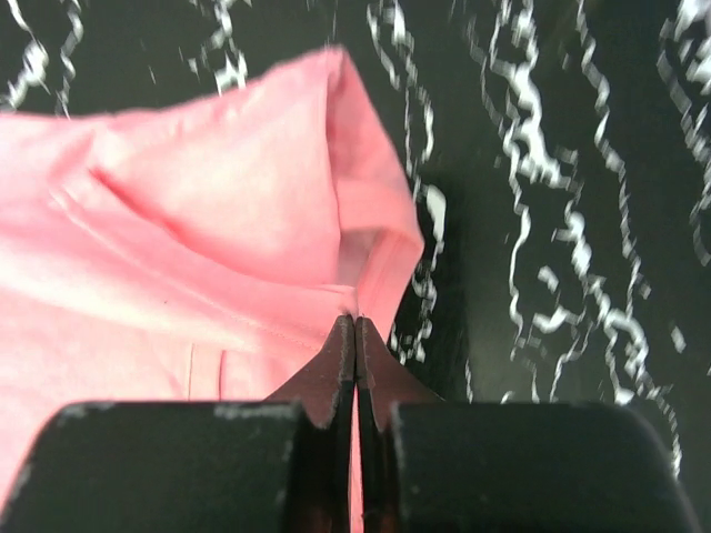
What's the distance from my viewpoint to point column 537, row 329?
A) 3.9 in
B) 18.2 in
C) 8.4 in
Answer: C
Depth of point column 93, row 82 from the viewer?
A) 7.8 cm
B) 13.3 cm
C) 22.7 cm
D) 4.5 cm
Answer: C
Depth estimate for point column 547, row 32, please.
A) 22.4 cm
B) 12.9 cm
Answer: A
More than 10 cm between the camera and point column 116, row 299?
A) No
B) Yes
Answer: B
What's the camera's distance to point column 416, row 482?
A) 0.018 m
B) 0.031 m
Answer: B
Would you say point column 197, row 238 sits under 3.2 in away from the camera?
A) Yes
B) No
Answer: B
